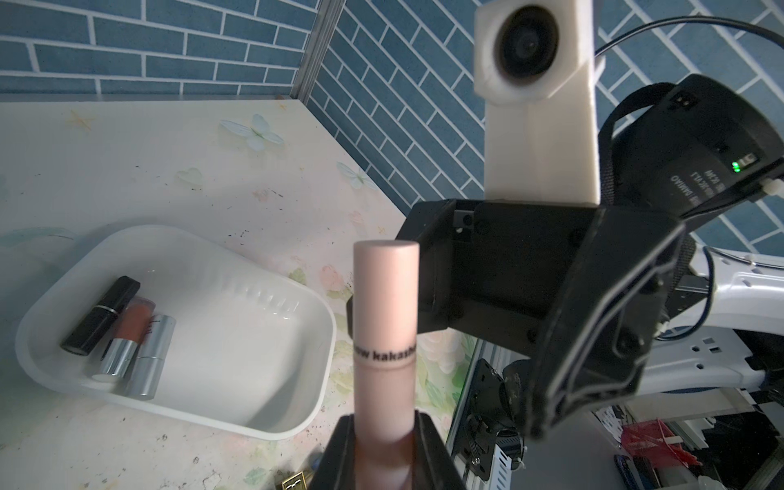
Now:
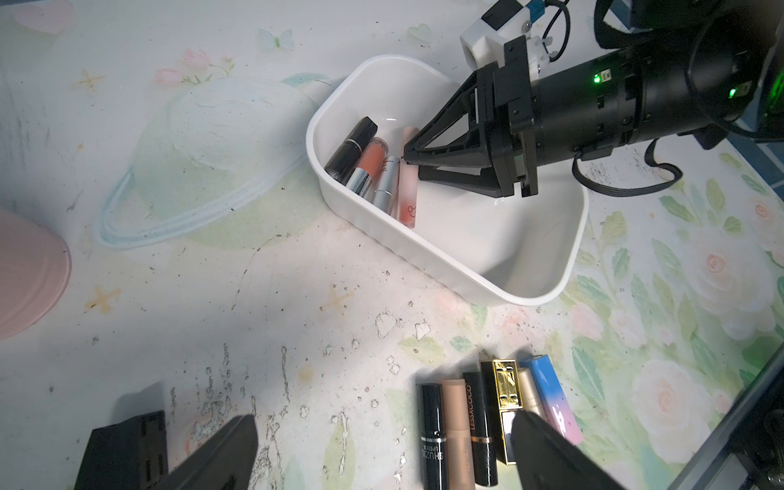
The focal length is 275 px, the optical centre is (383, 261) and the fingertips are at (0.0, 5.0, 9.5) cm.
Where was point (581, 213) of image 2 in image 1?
[332, 332]
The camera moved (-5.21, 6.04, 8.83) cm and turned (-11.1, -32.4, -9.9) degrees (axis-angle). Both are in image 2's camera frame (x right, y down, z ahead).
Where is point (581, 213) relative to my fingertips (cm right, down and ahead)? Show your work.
In image 1: (332, 332)
Lens distortion: small
Corrected for the turn = (332, 332) rotated by (11.1, 32.4, 9.9) degrees = (485, 282)
Shift in x = 485 − 581 = -96 px
Pixels from centre = 485 − 383 = 102 px
Depth = (focal length × move right − pixels from centre × move ahead) ÷ shift = (275 × (-5.21) − 102 × 8.83) ÷ (-96) = (-1432.75 − 900.66) ÷ (-96) = -2333.41 ÷ (-96) = 24.3 cm
Right of the camera ≈ 17.6 cm
Down from the camera ≈ -4.0 cm
From the fingertips = (right, down, depth) − fingertips = (17.6, -4.0, 24.3) − (0.0, 5.0, 9.5) = (17.6, -9.0, 14.8) cm
Would the fingertips close on that exact spot? no
